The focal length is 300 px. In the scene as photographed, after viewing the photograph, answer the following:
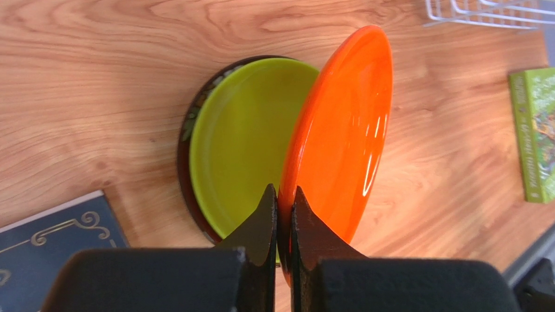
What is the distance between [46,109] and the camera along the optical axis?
0.179 metres

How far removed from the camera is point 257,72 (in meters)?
0.215

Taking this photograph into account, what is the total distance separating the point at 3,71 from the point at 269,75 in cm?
15.4

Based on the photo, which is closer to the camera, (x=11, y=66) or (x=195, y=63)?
(x=11, y=66)

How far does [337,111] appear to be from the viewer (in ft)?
0.611

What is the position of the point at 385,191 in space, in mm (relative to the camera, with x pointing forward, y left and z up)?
(307, -110, -36)

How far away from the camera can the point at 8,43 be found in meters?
0.173

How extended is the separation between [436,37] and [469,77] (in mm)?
79

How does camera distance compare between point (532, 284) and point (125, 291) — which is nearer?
point (125, 291)

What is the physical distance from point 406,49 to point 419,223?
195 millimetres

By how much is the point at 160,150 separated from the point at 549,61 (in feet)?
2.167

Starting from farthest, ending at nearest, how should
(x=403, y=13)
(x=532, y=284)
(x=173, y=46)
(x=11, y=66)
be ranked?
(x=532, y=284) → (x=403, y=13) → (x=173, y=46) → (x=11, y=66)

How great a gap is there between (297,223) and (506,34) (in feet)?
1.738

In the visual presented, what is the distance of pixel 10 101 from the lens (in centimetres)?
17.2

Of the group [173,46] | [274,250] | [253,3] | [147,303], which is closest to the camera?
[147,303]

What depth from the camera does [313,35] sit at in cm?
27.2

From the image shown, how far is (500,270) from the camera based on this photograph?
1.337ft

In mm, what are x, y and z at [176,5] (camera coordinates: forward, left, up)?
(217, 72, 107)

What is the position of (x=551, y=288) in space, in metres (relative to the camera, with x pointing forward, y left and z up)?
(0.455, -0.427, -0.206)

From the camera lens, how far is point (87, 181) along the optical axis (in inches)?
7.37

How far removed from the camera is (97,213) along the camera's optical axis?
16.4 cm

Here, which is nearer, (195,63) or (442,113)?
(195,63)

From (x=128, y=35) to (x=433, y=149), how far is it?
1.064ft
